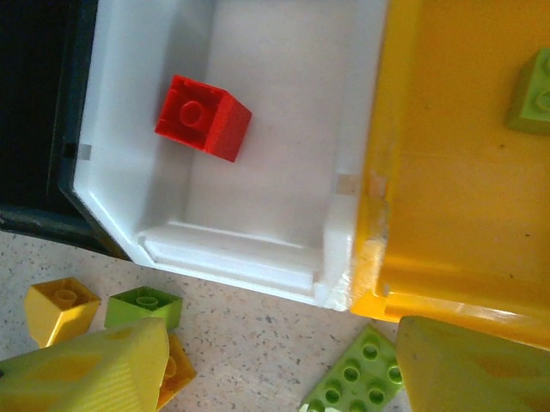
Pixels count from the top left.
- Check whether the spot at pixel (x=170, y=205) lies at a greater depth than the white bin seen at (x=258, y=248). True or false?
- true
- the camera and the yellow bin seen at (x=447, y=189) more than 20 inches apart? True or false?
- false
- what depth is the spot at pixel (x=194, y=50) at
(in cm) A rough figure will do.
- 20 centimeters
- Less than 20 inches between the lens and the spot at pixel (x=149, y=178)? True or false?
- true
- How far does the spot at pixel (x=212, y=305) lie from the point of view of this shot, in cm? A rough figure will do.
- 21 centimeters
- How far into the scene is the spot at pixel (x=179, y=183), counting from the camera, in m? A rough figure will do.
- 0.20 meters
